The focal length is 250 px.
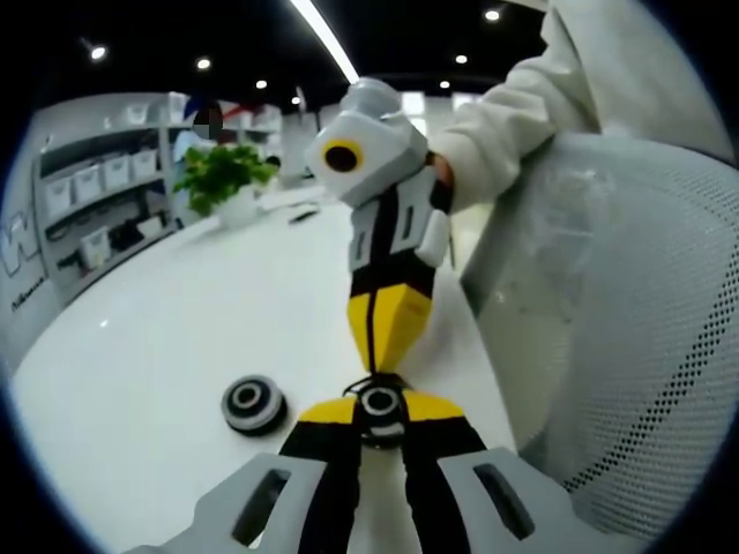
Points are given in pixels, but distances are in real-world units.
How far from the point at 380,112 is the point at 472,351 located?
187 mm

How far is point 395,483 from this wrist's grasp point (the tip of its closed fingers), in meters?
0.05

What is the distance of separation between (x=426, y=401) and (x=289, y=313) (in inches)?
7.16

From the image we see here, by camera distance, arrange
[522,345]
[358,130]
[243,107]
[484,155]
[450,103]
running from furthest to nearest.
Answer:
[450,103] > [243,107] > [484,155] > [522,345] > [358,130]

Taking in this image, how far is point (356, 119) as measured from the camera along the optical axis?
12.9 cm

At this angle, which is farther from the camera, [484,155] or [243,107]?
[243,107]

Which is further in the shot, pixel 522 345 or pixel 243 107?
pixel 243 107

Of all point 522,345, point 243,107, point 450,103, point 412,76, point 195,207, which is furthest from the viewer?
point 450,103

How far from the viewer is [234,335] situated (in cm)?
21.0

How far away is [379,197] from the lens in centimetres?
17.9

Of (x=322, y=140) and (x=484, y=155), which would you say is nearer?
(x=322, y=140)

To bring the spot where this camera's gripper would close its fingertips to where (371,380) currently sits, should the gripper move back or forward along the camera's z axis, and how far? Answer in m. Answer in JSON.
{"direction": "forward", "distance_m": 0.027}

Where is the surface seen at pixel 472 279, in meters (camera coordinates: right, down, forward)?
(0.112, -0.004, 0.267)

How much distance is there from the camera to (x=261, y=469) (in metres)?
0.05

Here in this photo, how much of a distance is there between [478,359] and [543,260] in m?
0.10

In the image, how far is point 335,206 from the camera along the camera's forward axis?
30.57 inches

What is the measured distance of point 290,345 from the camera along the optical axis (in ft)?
0.64

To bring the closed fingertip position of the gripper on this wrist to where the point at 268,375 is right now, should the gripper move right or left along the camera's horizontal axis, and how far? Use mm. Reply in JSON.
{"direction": "left", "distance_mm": 85}

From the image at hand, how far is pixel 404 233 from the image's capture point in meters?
0.15

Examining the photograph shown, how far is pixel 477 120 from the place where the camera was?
0.651 feet

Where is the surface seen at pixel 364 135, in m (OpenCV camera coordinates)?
(-0.007, -0.094, 0.137)

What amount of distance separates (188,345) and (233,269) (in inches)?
7.78

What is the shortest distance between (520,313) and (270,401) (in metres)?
0.20

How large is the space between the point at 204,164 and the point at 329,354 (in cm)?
75.6

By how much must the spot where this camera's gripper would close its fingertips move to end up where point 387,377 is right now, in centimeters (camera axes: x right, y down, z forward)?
(0.4, 0.0, 2.9)

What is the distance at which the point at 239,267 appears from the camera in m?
0.38

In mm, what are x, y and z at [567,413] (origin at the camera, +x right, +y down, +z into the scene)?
(124, 84, 105)
